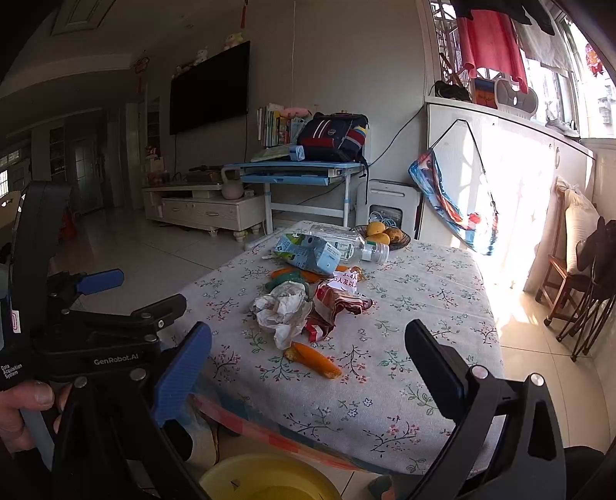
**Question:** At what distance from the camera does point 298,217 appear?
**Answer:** 178.7 cm

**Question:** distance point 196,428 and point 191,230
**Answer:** 191.9 cm

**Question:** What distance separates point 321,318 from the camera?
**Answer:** 27.8 cm

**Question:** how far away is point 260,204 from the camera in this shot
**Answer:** 168.7 cm

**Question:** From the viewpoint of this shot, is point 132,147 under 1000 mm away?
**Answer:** no

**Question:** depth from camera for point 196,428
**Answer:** 39.0 cm

